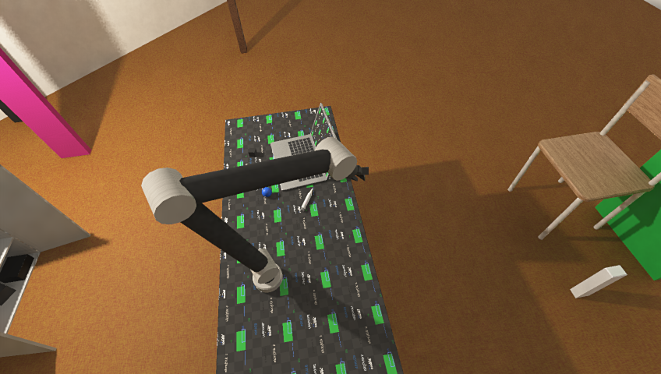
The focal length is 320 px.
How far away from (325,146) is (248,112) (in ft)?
7.141

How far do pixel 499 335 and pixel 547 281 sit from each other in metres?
0.463

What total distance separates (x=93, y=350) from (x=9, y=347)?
34.8 centimetres

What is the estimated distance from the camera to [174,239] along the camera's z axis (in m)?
2.077

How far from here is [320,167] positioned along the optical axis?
2.644 ft

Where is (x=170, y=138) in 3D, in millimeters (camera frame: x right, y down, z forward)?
(-1320, -401, 2647)

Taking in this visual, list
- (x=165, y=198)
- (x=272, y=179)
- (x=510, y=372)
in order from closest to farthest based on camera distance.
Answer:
(x=165, y=198), (x=272, y=179), (x=510, y=372)

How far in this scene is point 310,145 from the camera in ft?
5.222

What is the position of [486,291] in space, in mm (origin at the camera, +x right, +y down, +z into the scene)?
(888, 591, 1825)

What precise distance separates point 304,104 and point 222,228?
2.229 metres

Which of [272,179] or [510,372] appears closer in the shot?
[272,179]

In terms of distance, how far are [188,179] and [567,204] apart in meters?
2.408

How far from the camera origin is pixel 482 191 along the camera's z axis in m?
2.243

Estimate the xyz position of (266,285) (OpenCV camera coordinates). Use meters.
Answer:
(-0.229, 0.352, 1.146)

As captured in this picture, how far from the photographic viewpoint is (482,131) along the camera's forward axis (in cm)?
260.1

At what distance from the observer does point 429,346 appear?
1.662m

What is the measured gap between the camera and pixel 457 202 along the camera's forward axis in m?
2.194

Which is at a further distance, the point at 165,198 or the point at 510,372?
the point at 510,372

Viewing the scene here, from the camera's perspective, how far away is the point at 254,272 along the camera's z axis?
1067 mm

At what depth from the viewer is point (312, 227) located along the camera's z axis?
1.325m

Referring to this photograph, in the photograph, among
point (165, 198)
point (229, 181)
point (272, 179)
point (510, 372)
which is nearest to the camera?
point (165, 198)

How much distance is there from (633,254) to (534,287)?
2.238 ft
